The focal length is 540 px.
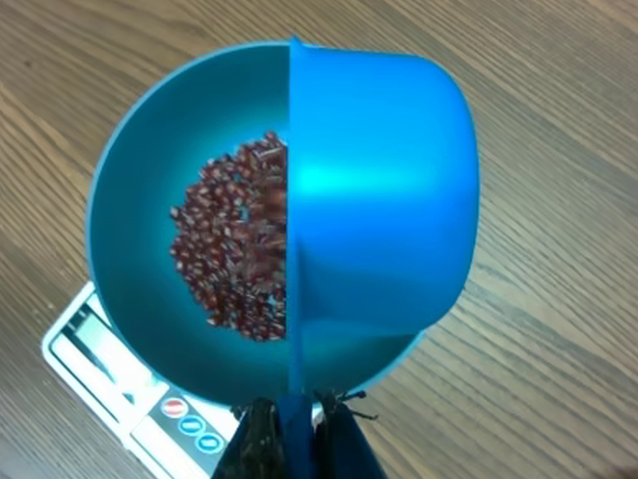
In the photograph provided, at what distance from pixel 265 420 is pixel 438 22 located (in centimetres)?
33.1

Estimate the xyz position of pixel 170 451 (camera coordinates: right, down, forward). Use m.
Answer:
(-0.087, 0.123, 0.310)

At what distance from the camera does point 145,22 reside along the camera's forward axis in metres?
0.363

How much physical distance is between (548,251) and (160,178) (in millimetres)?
232

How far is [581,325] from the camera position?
1.049ft

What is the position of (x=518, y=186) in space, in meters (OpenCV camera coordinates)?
(0.125, -0.033, 0.332)

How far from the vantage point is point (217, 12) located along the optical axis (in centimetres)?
36.1

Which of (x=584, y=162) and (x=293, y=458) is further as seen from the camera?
(x=584, y=162)

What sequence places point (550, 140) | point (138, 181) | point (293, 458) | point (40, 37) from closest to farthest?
point (293, 458), point (138, 181), point (550, 140), point (40, 37)

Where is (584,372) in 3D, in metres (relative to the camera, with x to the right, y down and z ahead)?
(0.157, 0.079, 0.316)

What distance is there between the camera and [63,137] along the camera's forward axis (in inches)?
14.01

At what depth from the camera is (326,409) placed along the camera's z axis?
8.5 cm

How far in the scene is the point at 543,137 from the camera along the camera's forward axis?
33.5cm

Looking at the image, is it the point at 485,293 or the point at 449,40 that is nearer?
the point at 485,293

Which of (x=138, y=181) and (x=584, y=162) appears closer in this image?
(x=138, y=181)

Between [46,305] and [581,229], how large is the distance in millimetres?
341

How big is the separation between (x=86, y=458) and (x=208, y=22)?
29.3 cm

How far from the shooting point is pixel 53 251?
346 mm

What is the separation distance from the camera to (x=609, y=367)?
316mm

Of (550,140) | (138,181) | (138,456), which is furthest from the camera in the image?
(550,140)

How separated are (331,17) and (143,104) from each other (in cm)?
16.5

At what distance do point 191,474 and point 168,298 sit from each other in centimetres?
10.8

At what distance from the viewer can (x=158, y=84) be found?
24.5 centimetres
